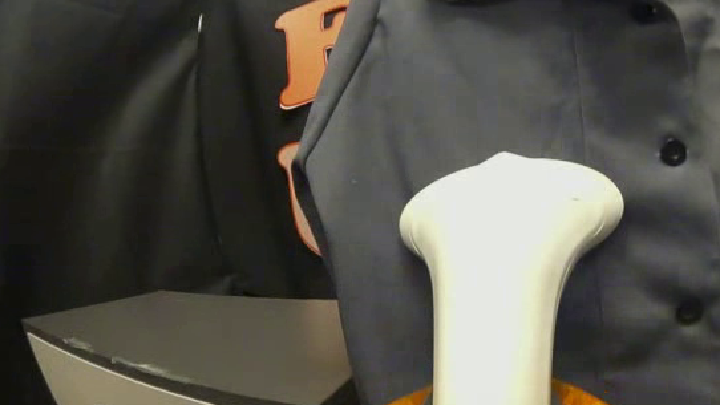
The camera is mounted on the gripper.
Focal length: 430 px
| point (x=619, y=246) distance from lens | 18.9 centimeters |
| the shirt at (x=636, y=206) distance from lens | 18.3 centimeters |
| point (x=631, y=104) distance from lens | 18.9 centimeters |
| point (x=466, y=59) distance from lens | 24.1 centimeters |
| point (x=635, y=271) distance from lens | 18.4 centimeters |
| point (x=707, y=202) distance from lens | 16.2 centimeters |
